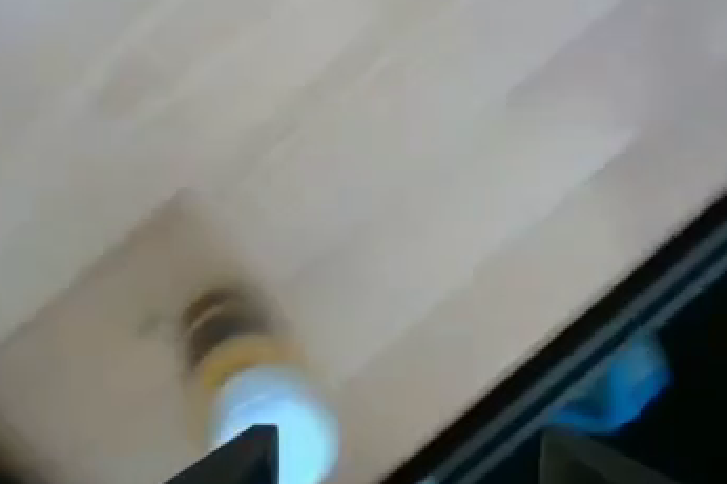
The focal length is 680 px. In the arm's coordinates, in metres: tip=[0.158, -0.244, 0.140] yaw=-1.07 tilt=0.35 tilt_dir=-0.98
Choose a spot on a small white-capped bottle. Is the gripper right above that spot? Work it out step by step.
Small white-capped bottle: at (255, 398)
Spot straight below the gripper: (231, 268)
Offset right in the picture ≈ -0.013 m (measured parallel to the ground, though from here the point appears right of the landing spot)
Offset up in the picture ≈ -0.010 m
Picture right, in the arm's axes = (cos(yaw), sin(yaw)) = (cos(-1.07), sin(-1.07)) = (0.480, -0.877)
Picture up, in the arm's axes = (-sin(yaw), cos(yaw)) = (0.877, 0.480)
Move = offset right × picture right + offset up × picture up = -0.013 × (0.480, -0.877) + (-0.010) × (0.877, 0.480) = (-0.015, 0.007) m
Goal = tip + move = (0.158, -0.244) + (-0.015, 0.007) = (0.143, -0.237) m
Distance to move = √((-0.015)² + 0.007²) = 0.017 m
Lined up (within 0.02 m)? 0.017 < 0.02, so yes
